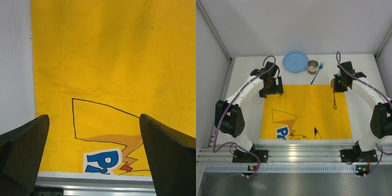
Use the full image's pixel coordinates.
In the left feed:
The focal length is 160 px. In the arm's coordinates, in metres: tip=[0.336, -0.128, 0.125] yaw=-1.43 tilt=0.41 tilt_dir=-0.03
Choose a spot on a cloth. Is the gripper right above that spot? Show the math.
Cloth: pixel (123, 61)
Going straight down, the gripper lands at: (89, 79)
Error right in the image ~ 0.049 m
Error up in the image ~ 0.027 m
Image right, in the arm's axes = (cos(yaw), sin(yaw)) = (cos(-1.43), sin(-1.43)) = (0.140, -0.990)
Image up, in the arm's axes = (-sin(yaw), cos(yaw)) = (0.990, 0.140)
Move = error right * image right + error up * image up = 0.049 * (0.140, -0.990) + 0.027 * (0.990, 0.140) = (0.034, -0.045) m
Goal = tip + move = (0.336, -0.128) + (0.034, -0.045) = (0.370, -0.173) m
Length of the move = sqrt(0.034**2 + (-0.045)**2) = 0.056 m
Lined up (within 0.02 m)? 0.056 >= 0.02, so no
